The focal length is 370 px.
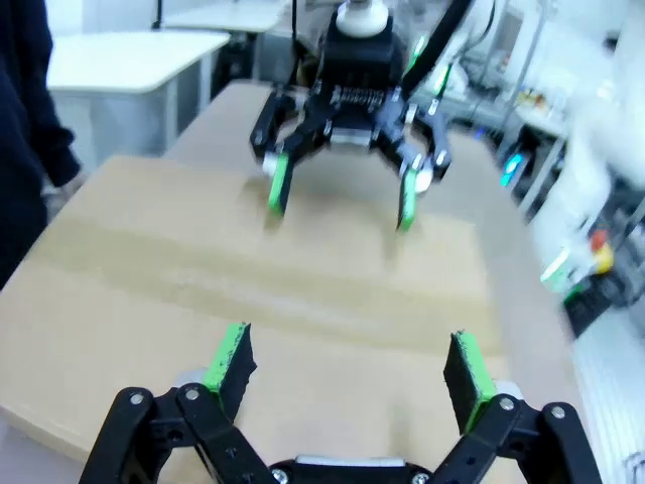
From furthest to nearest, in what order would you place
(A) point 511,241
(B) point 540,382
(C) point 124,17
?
(C) point 124,17, (A) point 511,241, (B) point 540,382

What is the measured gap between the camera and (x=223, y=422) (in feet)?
0.27

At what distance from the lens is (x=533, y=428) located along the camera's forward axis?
8.4 centimetres

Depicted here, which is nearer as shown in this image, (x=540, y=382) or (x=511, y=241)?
(x=540, y=382)

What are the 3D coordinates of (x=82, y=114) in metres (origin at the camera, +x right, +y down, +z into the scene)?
(-1.030, -0.566, 1.247)

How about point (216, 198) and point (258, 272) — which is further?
point (216, 198)

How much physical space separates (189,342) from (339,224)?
145mm

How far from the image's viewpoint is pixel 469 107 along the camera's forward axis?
1444 mm

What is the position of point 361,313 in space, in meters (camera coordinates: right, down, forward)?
(0.023, 0.041, 0.226)

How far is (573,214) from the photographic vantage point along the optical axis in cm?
56.1

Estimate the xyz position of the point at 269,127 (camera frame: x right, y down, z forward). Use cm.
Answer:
(-4.1, -9.0, 26.4)

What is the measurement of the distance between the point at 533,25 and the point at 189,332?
6.220 feet

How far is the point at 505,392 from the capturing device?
9.5 cm

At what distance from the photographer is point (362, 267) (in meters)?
0.25

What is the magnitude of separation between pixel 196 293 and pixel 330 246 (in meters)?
0.10

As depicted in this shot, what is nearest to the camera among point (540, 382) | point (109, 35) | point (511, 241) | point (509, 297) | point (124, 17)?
point (540, 382)

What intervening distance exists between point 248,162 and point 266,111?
0.895ft

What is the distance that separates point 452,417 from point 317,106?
0.24 meters

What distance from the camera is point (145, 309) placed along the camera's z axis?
0.654 feet

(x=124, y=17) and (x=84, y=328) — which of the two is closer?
(x=84, y=328)

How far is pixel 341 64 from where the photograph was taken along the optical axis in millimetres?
256

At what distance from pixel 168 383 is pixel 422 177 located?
0.21 m

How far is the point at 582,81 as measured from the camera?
1.24 meters
